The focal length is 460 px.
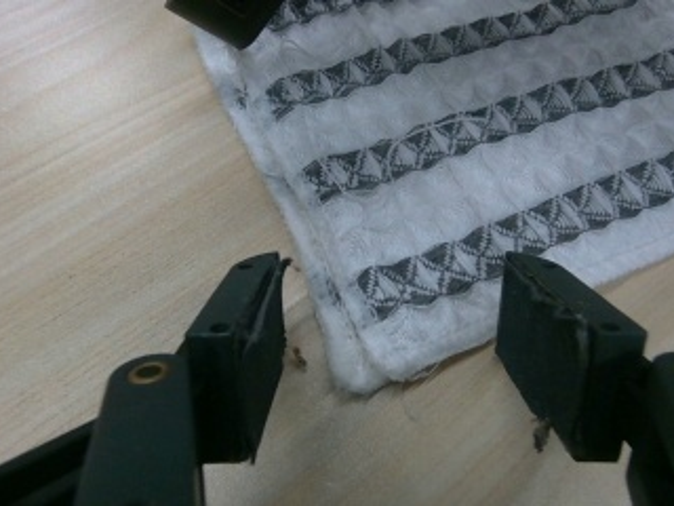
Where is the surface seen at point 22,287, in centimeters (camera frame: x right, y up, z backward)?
(-8.1, -0.9, -12.0)

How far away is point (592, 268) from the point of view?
0.374 ft

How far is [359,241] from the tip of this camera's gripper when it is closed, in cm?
1.5

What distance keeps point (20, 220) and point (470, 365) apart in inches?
4.94

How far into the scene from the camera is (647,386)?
0.062m

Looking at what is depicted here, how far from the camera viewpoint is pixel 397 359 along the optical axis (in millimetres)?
105

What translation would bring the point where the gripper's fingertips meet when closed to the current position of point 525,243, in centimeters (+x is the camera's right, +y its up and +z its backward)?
(3.5, 1.0, -0.5)

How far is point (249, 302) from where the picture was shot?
0.077 meters

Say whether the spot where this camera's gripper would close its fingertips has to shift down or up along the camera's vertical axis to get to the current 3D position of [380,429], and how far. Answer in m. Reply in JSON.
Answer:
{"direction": "down", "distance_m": 0.032}

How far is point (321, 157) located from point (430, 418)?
0.249 ft

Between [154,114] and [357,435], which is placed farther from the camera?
[154,114]

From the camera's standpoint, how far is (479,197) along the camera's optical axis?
12.5 cm

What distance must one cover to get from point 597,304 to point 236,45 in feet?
0.381

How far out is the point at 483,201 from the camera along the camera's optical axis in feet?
0.406

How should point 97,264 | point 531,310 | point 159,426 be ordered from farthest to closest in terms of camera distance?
point 97,264 > point 531,310 > point 159,426

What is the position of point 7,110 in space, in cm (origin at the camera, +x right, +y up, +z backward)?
(-10.2, 4.4, -14.5)

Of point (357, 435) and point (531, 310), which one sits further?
point (357, 435)

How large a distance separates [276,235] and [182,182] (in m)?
0.033

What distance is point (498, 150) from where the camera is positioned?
0.131m

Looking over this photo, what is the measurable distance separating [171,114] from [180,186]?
0.087 feet

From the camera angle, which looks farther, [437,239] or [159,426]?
[437,239]

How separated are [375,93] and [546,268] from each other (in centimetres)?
8.2

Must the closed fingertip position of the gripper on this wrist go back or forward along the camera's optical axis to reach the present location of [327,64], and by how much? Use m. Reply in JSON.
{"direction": "forward", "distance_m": 0.034}

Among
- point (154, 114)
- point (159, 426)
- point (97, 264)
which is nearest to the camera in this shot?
point (159, 426)

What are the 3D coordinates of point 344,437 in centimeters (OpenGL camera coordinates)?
(0.2, -4.1, -10.1)

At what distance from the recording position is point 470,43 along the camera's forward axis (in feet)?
0.488

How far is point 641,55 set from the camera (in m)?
0.144
